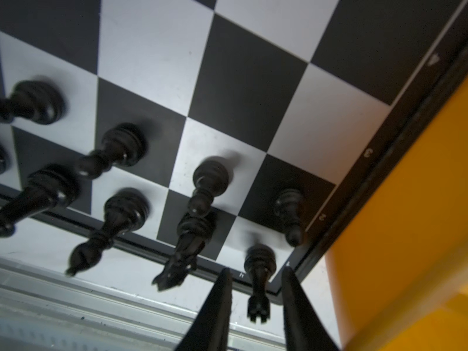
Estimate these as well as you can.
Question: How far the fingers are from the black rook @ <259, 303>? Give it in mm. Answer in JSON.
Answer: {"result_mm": 10}

